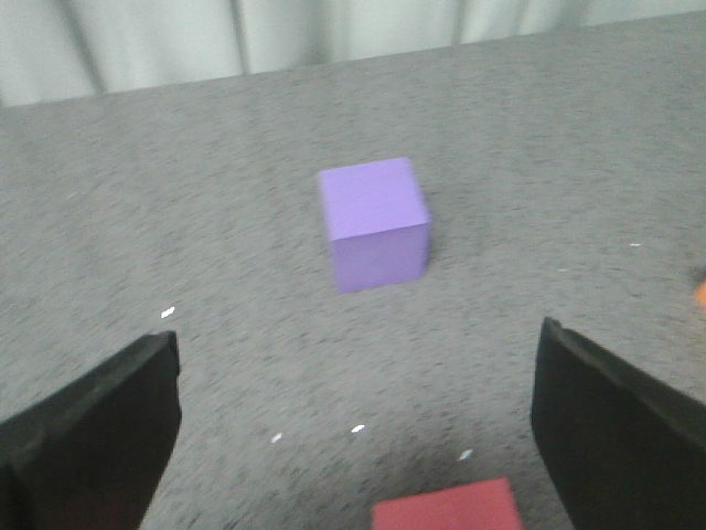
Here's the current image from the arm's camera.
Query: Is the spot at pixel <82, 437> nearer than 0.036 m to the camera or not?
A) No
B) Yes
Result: A
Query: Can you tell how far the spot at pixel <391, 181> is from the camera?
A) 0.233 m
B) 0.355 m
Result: B
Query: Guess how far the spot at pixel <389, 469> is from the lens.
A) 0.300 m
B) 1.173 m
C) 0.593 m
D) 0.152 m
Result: A
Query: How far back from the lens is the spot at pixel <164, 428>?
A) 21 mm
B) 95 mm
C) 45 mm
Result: B
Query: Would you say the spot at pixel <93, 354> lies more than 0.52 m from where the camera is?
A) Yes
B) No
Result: B
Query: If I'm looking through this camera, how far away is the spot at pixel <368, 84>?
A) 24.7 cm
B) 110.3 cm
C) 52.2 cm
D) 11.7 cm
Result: C
